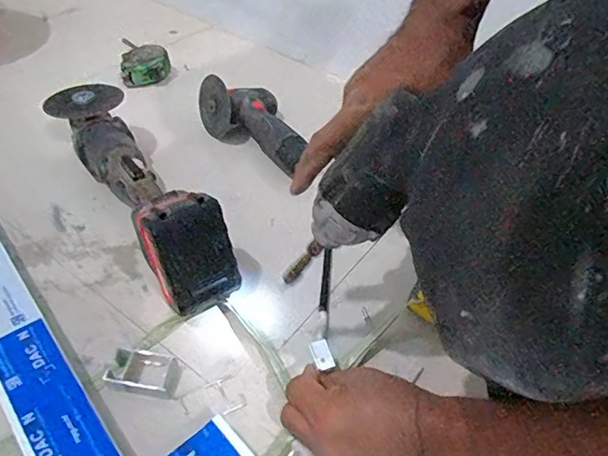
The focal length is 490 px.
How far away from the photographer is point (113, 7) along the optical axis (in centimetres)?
116.1

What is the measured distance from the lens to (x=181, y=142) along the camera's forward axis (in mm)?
791

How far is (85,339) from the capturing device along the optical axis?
0.498 m

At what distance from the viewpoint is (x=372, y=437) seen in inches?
15.11

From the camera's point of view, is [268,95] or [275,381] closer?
[275,381]

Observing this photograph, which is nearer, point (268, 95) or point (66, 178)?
point (66, 178)

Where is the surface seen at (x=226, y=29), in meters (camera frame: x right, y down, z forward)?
(-0.160, -0.411, 1.017)

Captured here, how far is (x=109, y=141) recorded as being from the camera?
24.46 inches

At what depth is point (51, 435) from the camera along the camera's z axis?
397 mm

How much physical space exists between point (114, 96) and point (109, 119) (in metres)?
0.033

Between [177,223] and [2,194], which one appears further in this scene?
[2,194]

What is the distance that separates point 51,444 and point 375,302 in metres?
0.343

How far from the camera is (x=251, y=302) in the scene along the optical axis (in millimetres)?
548

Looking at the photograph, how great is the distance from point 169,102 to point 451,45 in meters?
0.609

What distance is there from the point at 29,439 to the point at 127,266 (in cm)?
22.0

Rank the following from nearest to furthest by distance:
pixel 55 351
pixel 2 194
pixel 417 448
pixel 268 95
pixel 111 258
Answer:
pixel 417 448
pixel 55 351
pixel 111 258
pixel 2 194
pixel 268 95

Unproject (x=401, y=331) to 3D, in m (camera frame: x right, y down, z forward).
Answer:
(0.104, 0.110, 0.523)

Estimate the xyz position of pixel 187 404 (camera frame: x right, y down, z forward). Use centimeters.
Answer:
(-11.0, 16.7, 46.3)

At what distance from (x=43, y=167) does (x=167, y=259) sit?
337 millimetres

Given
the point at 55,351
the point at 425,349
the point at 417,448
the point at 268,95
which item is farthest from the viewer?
the point at 268,95

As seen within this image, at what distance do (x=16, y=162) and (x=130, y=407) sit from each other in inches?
16.89

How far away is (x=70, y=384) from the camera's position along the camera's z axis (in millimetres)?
431

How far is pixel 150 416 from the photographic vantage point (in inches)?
17.78
